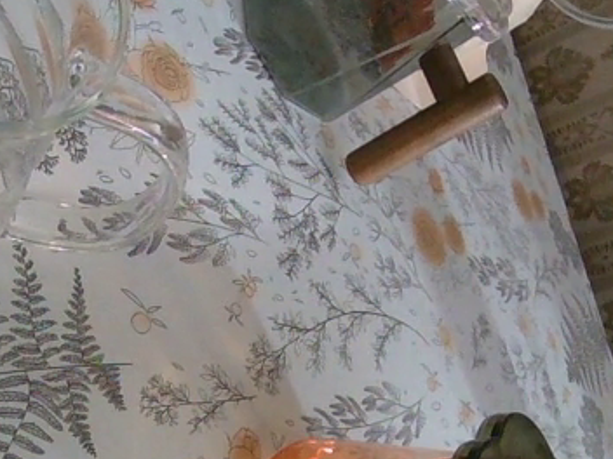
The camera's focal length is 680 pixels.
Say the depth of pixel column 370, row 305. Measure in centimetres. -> 36.4 cm
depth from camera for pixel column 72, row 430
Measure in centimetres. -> 19.5 cm
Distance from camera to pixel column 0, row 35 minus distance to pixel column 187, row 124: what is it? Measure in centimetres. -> -6.6 cm
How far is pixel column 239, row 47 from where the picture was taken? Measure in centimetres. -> 34.5 cm
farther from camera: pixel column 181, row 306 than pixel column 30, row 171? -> Yes
